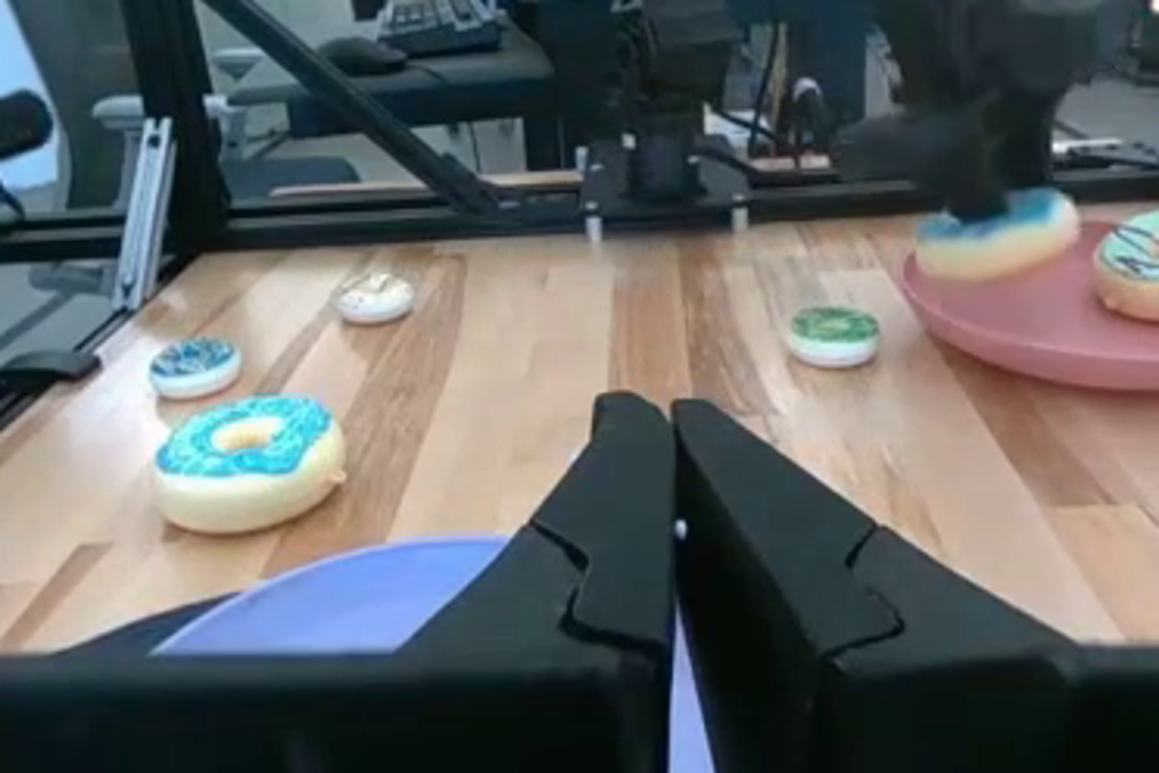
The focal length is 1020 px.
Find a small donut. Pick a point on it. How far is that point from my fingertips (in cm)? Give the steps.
Where the fingertips would meet: pixel (668, 432), depth ≈ 10.9 cm
Small donut: pixel (964, 250), depth ≈ 52.7 cm
Ahead = object depth − fingertip depth = 52.7 − 10.9 = 41.8 cm
Right of the fingertips ≈ 19.4 cm
Down from the fingertips ≈ -2.3 cm
Straight-line distance = √(ahead² + right² + down²) = √(41.8² + 19.4² + (-2.3)²) = 46.1 cm
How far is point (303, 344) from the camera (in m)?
0.598
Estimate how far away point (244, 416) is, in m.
0.454
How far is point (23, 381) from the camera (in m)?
0.564
